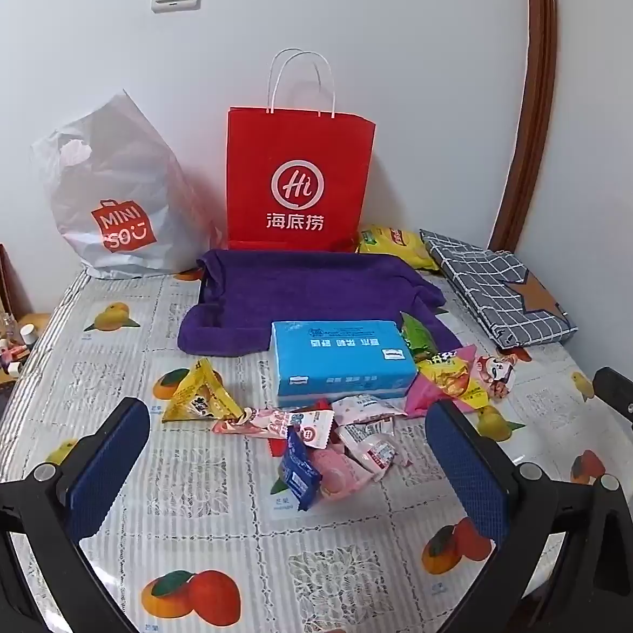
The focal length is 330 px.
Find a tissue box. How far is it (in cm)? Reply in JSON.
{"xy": [331, 361], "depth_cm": 33.9}
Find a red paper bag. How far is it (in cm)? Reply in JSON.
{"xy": [298, 168], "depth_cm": 48.8}
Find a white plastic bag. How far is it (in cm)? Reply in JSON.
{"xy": [124, 204], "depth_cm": 43.2}
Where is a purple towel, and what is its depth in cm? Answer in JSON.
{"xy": [250, 290], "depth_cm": 52.4}
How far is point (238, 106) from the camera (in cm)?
52.0
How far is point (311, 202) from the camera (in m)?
0.524
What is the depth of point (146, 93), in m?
0.474
